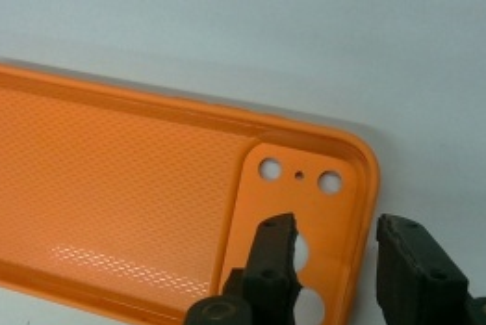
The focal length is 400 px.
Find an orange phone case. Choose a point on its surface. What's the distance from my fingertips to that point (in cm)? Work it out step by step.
Where the fingertips would meet: at (335, 245), depth ≈ 11.2 cm
Orange phone case: at (102, 192), depth ≈ 14.1 cm
Ahead = object depth − fingertip depth = 14.1 − 11.2 = 2.9 cm
Right of the fingertips ≈ -7.9 cm
Down from the fingertips ≈ -1.7 cm
Total distance = √(ahead² + right² + down²) = √(2.9² + (-7.9)² + (-1.7)²) = 8.6 cm
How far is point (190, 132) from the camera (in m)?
0.14
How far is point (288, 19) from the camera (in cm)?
13.0
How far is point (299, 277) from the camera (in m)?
0.14
